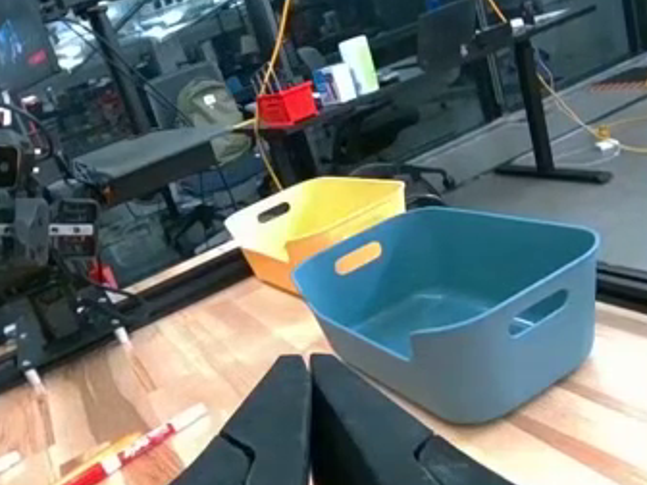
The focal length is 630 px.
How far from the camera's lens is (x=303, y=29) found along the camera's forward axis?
396.0 centimetres

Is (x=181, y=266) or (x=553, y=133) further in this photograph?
(x=553, y=133)

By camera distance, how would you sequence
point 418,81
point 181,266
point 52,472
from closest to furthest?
point 52,472, point 181,266, point 418,81

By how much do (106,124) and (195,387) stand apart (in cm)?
305.6

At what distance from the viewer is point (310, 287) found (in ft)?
1.675

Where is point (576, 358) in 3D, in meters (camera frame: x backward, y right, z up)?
(-0.405, 0.156, -0.073)

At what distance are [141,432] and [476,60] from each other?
2.719m

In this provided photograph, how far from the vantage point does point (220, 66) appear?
3.749 m

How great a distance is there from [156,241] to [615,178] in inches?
90.70

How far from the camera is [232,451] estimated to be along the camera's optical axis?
0.068 meters

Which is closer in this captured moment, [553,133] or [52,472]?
[52,472]

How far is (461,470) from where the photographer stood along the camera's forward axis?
0.066 meters

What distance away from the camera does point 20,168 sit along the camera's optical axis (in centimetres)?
53.6

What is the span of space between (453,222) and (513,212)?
281.6 cm

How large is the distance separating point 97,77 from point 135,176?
245.0 cm

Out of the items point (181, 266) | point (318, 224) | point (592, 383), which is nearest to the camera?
point (592, 383)

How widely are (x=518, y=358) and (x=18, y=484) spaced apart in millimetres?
391

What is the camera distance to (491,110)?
5.030 meters

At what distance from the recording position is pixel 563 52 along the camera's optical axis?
5004mm

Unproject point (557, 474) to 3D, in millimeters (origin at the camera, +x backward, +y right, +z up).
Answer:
(-335, 121, -122)

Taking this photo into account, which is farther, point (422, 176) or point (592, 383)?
point (422, 176)

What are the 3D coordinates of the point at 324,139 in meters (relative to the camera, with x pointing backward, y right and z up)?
(-3.117, -0.005, 0.503)

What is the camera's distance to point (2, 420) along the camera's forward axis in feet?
1.927
